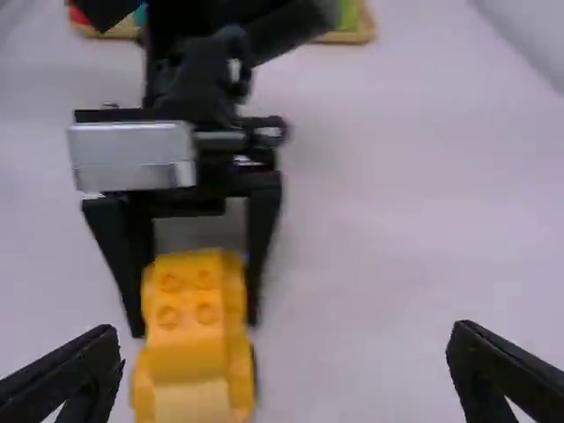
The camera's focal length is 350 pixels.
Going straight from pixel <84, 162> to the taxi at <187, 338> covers 0.082 m.
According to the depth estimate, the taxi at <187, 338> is 0.148 m from the camera.
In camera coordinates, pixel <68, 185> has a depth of 0.266 m.
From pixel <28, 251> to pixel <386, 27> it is 0.487 m.
